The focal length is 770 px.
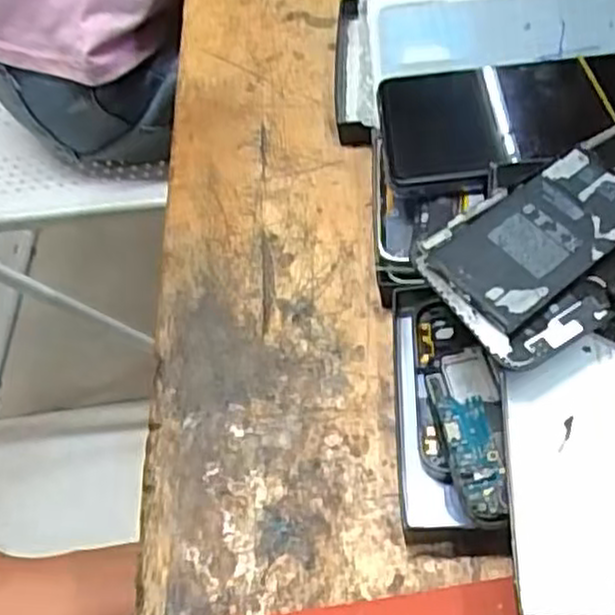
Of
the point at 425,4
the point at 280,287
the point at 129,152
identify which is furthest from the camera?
the point at 129,152

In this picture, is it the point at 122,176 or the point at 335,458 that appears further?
the point at 122,176

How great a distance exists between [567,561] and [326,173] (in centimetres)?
21.8

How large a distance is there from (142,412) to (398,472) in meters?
0.885

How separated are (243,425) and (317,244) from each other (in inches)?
3.66

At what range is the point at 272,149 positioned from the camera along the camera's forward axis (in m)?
0.391

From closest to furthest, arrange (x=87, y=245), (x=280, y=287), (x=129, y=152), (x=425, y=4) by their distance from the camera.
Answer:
(x=280, y=287), (x=425, y=4), (x=129, y=152), (x=87, y=245)

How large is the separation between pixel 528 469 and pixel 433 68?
0.665 feet

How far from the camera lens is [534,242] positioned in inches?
10.67

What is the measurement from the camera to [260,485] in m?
0.291

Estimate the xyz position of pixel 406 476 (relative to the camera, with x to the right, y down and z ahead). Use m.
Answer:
(0.037, 0.062, 0.280)

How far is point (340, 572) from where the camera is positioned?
0.268 m

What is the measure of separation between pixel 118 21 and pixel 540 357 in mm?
528

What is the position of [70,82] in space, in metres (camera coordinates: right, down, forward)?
(-0.199, -0.193, 0.703)

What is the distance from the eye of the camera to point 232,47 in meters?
0.443

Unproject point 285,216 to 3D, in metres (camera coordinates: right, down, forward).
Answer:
(-0.009, -0.042, 0.365)

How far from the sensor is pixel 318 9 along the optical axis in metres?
0.454

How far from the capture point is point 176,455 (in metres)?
0.304

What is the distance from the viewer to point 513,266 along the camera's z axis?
26.6 centimetres

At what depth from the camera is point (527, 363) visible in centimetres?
25.6

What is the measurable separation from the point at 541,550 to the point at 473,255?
10.5 centimetres

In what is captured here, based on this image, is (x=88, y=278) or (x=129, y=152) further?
(x=88, y=278)
